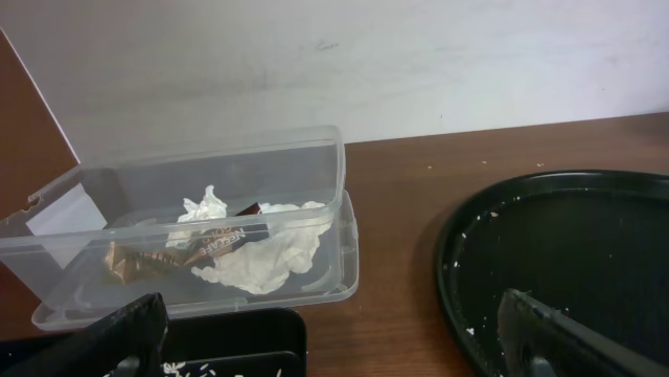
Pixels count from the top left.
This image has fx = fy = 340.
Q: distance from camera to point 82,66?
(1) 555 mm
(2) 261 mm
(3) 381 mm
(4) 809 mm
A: (1) 555 mm
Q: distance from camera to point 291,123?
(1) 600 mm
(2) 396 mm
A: (1) 600 mm
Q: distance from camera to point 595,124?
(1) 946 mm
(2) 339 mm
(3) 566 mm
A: (3) 566 mm
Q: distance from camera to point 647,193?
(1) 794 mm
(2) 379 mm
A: (2) 379 mm
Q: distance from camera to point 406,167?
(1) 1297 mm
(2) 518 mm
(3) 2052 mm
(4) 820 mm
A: (2) 518 mm
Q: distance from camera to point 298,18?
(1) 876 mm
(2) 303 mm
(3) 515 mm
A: (3) 515 mm
